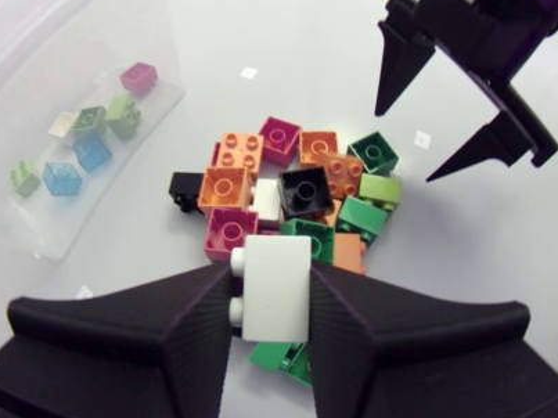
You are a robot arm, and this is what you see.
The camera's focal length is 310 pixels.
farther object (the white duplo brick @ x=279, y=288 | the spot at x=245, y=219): spot at x=245, y=219
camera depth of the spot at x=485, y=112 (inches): 11.1
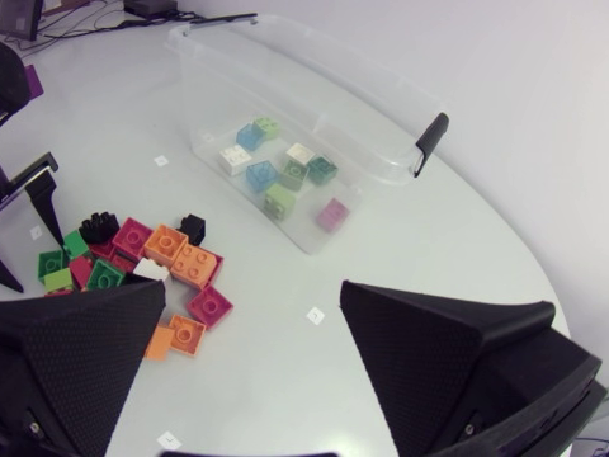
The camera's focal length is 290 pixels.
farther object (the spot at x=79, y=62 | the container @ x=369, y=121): spot at x=79, y=62
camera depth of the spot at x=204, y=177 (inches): 14.1
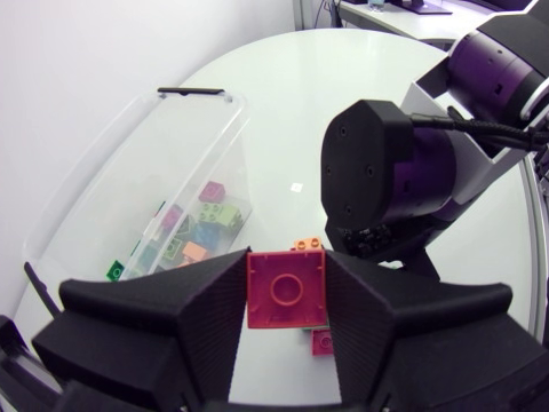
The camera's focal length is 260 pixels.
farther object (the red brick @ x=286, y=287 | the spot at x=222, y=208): spot at x=222, y=208
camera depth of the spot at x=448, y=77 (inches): 4.4
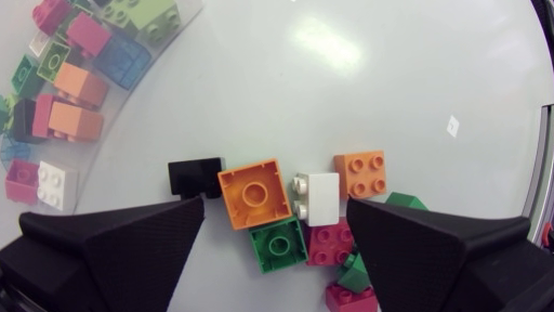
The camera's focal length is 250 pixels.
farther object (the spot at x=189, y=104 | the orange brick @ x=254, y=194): spot at x=189, y=104
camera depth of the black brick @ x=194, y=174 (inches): 5.2
